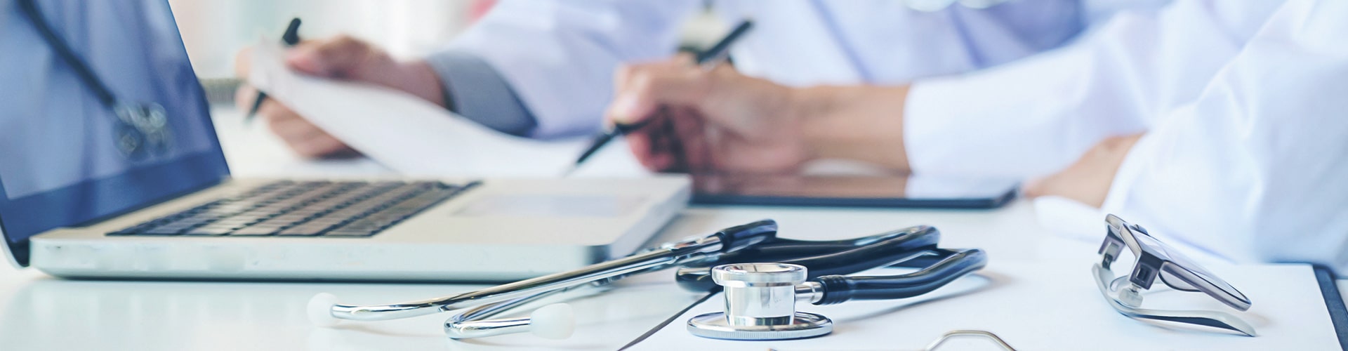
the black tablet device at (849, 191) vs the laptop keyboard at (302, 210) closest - The laptop keyboard
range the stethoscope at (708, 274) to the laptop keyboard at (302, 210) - 20.4 centimetres
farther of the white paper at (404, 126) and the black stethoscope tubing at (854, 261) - The white paper
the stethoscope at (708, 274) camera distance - 49.8 centimetres
